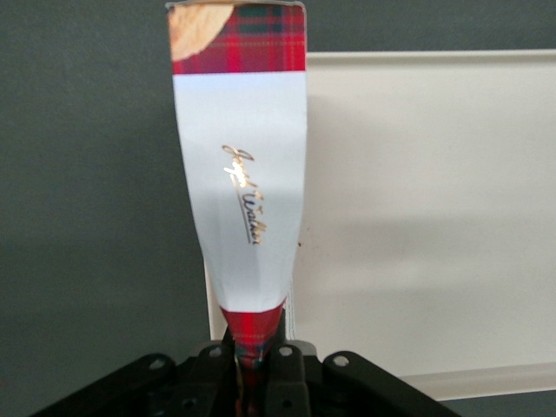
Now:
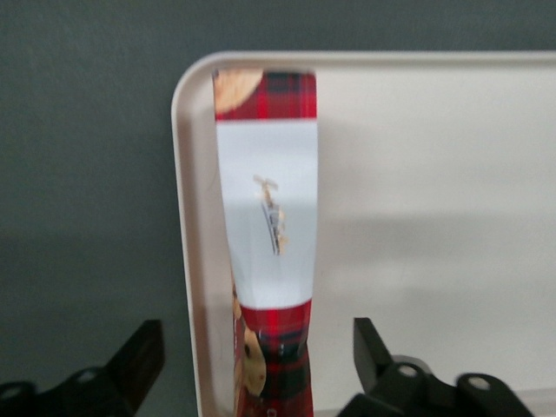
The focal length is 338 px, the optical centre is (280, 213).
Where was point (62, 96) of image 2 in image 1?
[99, 109]
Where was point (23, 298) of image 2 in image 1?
[61, 282]
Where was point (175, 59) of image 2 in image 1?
hidden
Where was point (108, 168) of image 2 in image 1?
[136, 169]
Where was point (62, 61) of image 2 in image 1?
[100, 79]
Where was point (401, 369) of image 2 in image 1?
on the gripper
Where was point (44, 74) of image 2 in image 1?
[85, 90]
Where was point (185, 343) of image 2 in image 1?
[201, 323]
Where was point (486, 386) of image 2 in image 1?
on the gripper
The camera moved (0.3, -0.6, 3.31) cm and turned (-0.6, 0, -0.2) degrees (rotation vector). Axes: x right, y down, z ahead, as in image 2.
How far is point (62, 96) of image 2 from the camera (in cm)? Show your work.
In image 1: (99, 109)
Lens distortion: small
With the camera's turn undone = (99, 109) rotated by (0.6, 0, 0.2) degrees = (99, 104)
Parallax in x = 99 − 62 = 37 px
Pixels from centre = 99 − 280 = -181 px
Depth = (focal length × move right − pixels from centre × move ahead) / parallax = (338 × 0.3 − (-181) × 3.31) / 37 = (101.4 − (-599.11)) / 37 = 700.51 / 37 = 18.9 cm
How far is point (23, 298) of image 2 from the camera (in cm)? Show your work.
In image 1: (61, 282)
Lens distortion: small
With the camera's turn undone = (61, 282) rotated by (0.6, 0, 0.2) degrees = (61, 278)
Parallax in x = 61 − 23 = 38 px
Pixels from centre = 61 − 280 = -219 px
Depth = (focal length × move right − pixels from centre × move ahead) / parallax = (338 × 0.3 − (-219) × 3.31) / 38 = (101.4 − (-724.89)) / 38 = 826.29 / 38 = 21.7 cm
